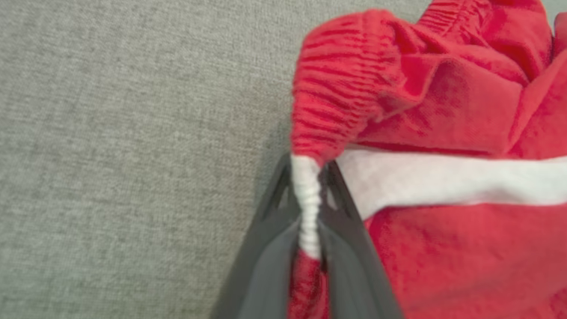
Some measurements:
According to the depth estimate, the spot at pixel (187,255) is 9.7 centimetres from the camera.
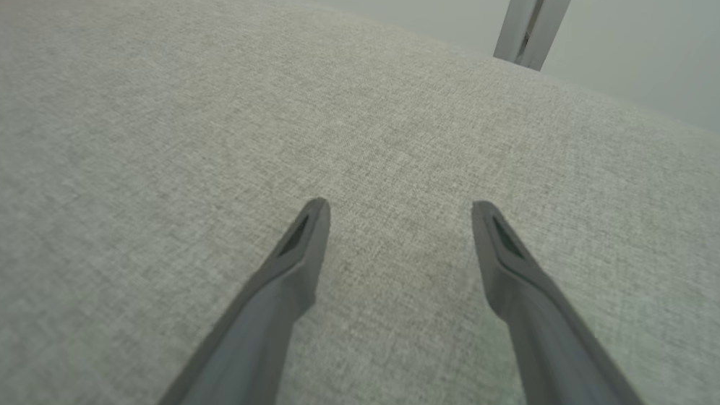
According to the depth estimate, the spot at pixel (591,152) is 15.9 centimetres from the camera.
